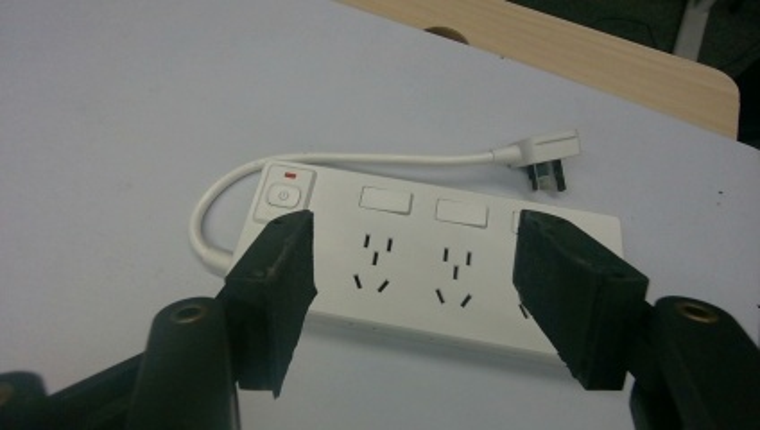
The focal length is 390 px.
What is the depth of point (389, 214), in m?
0.22
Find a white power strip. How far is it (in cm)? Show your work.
Location: (414, 240)
Endpoints: (413, 334), (439, 187)
Span in the image = √((439 - 413)² + (334 - 187)²) = 149 px
Actual span ≈ 8.5 cm
Depth = focal length · actual span / span in the image = 390 · 8.5 / 149 = 22.2 cm
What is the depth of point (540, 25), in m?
0.36
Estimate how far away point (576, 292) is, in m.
0.08
